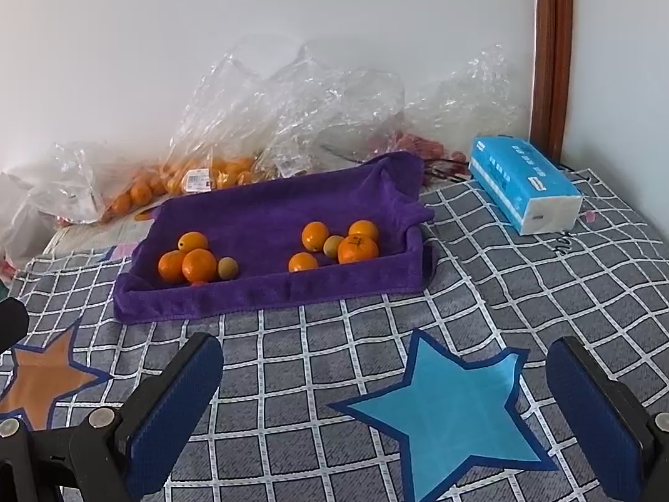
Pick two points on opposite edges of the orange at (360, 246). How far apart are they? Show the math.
Physical size ~ 4.1 cm
Edge pixels: (337, 251), (377, 244)
Size in pixels = sqrt((377 - 337)**2 + (251 - 244)**2) = 41 px
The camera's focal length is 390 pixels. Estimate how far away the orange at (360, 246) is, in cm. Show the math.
Depth = focal length * physical size / size in pixels = 390 * 4.1 / 41 = 39.0 cm
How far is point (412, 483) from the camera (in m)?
0.227
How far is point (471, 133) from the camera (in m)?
0.629
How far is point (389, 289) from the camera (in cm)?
38.1
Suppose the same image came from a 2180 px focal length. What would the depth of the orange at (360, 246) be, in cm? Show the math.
Depth = focal length * physical size / size in pixels = 2180 * 4.1 / 41 = 218.0 cm
